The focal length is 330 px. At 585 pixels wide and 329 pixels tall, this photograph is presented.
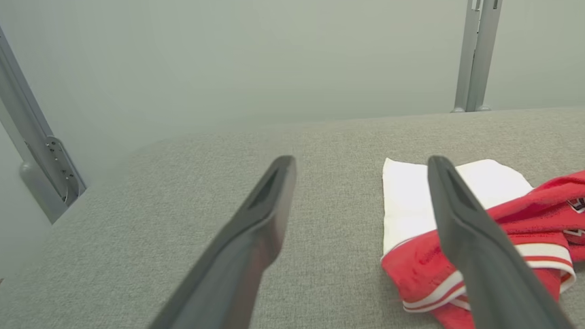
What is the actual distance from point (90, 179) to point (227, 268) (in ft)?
3.29

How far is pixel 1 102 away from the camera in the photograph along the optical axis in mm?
702

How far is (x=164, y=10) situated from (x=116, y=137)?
0.34m

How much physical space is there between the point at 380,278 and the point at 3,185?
0.77 metres

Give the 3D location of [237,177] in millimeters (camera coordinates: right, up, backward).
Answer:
(-60, -14, -386)

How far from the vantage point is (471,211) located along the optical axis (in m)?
0.08

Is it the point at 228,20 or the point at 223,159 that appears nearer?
the point at 223,159

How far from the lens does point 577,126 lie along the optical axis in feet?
1.26

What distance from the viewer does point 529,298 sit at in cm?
5.7

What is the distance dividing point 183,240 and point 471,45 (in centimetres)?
69.1

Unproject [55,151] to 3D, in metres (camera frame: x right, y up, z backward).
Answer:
(-0.570, 0.034, -0.886)

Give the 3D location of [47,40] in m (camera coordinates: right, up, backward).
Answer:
(-0.505, 0.259, -0.744)

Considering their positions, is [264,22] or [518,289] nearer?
[518,289]

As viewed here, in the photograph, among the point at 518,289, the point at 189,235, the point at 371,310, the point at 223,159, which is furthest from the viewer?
the point at 223,159

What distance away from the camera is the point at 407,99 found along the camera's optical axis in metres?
0.75

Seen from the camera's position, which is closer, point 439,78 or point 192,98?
point 439,78

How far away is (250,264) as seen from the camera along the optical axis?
7.7cm

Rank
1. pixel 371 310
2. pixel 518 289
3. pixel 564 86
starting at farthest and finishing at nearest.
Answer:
1. pixel 564 86
2. pixel 371 310
3. pixel 518 289

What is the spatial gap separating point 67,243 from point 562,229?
1.403 feet

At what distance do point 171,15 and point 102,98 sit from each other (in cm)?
26.3

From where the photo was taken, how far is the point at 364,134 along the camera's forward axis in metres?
0.43

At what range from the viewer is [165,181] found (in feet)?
1.34

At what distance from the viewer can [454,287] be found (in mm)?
194
